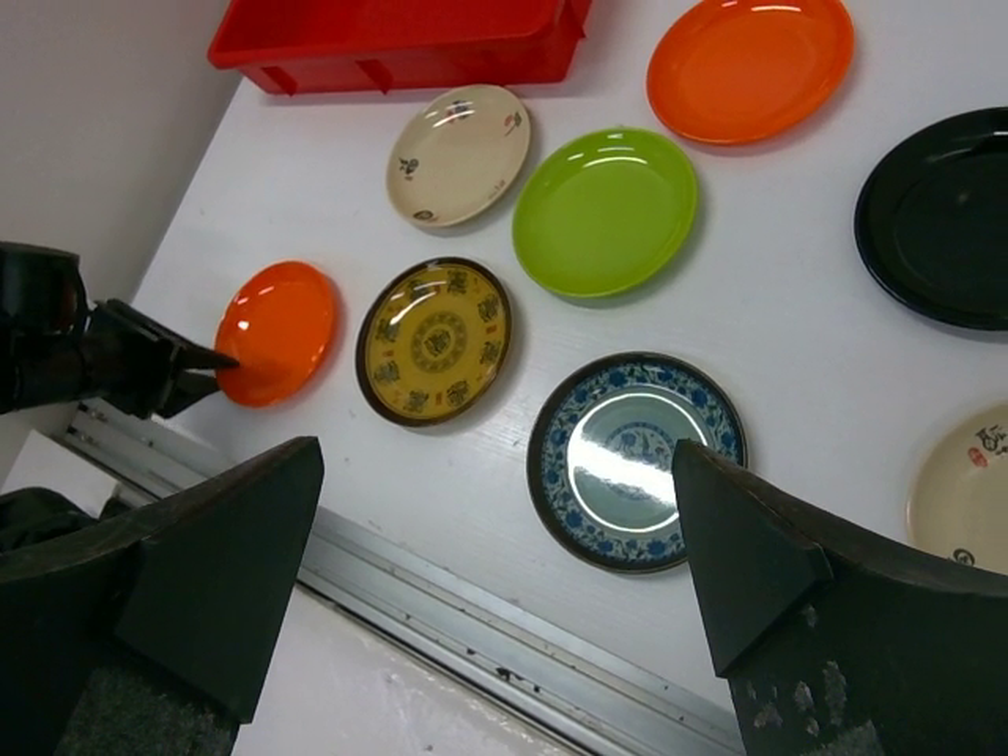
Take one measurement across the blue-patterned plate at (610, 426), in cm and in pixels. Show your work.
Actual size ≈ 14.9 cm
Edges: (570, 551), (688, 366)
Apparent size = √((688 − 570)² + (551 − 366)²) = 219 px
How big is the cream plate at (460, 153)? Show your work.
Actual size ≈ 15.1 cm
Edges: (396, 209), (520, 102)
Apparent size = √((520 − 396)² + (209 − 102)²) = 164 px
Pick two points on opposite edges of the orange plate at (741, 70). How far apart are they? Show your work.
Actual size ≈ 14.7 cm
Edges: (648, 72), (844, 72)
Apparent size = 844 − 648 = 196 px
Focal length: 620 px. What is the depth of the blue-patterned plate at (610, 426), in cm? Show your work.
Depth = focal length × actual size / apparent size = 620 × 14.9 / 219 = 42.2 cm
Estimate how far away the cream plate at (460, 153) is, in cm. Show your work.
Depth = focal length × actual size / apparent size = 620 × 15.1 / 164 = 57.1 cm
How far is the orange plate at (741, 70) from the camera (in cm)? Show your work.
Depth = focal length × actual size / apparent size = 620 × 14.7 / 196 = 46.5 cm
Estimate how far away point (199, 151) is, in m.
0.81
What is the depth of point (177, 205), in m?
0.80
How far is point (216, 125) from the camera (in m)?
0.81
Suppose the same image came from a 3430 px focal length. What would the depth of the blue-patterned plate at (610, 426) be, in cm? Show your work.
Depth = focal length × actual size / apparent size = 3430 × 14.9 / 219 = 233.4 cm
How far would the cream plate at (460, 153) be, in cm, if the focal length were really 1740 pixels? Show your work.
Depth = focal length × actual size / apparent size = 1740 × 15.1 / 164 = 160.2 cm
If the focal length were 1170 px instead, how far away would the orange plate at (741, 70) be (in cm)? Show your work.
Depth = focal length × actual size / apparent size = 1170 × 14.7 / 196 = 87.8 cm
